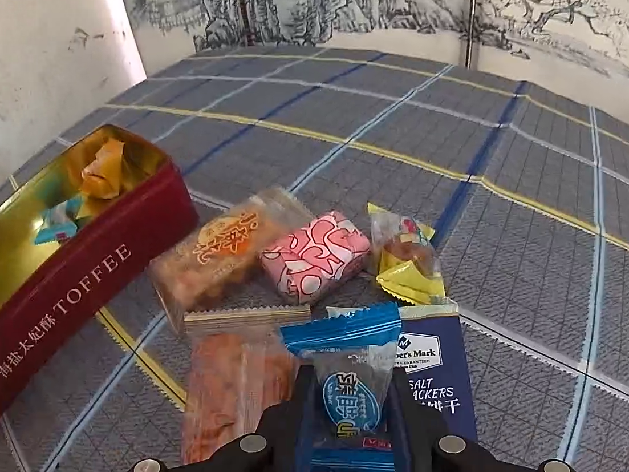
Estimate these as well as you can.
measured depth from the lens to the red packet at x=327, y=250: 0.164 meters
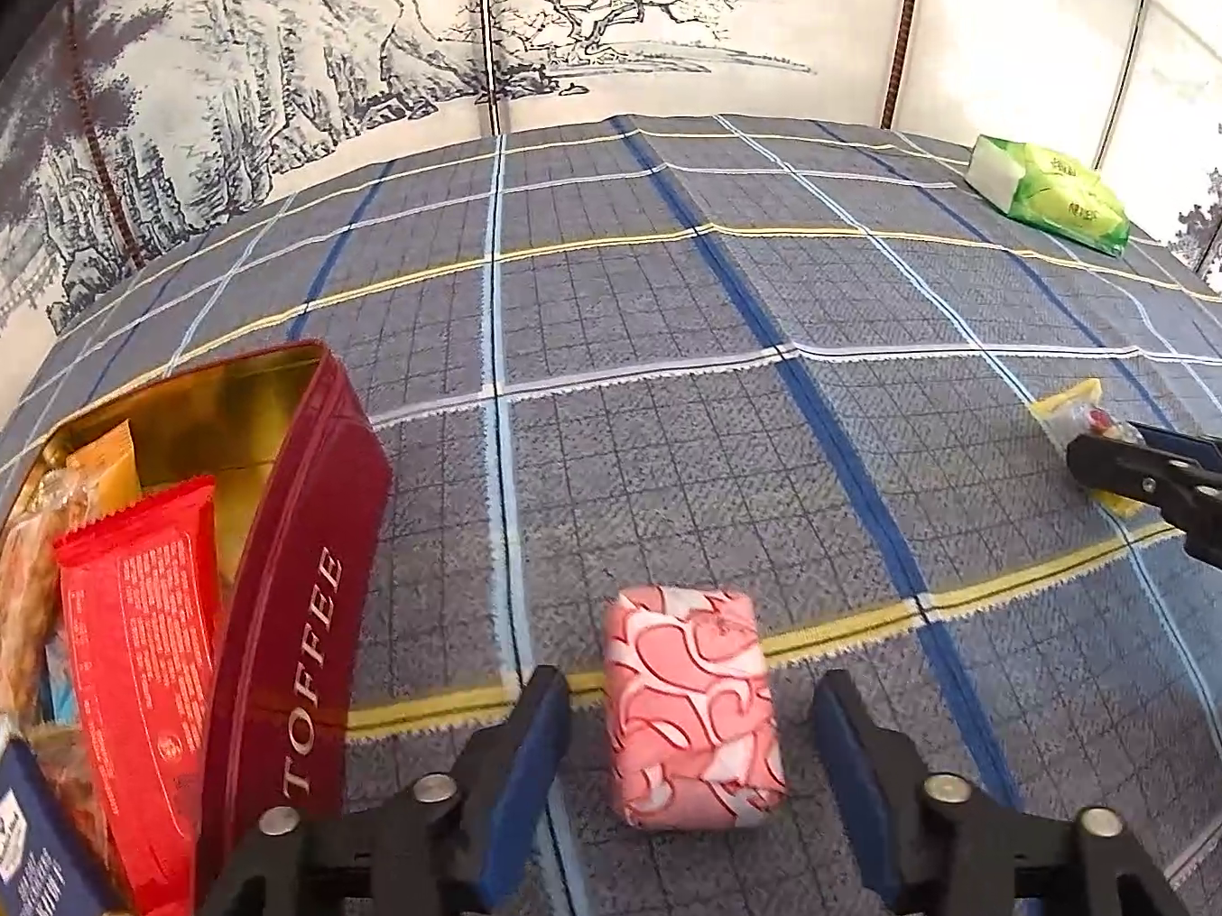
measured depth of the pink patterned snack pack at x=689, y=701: 0.102 meters
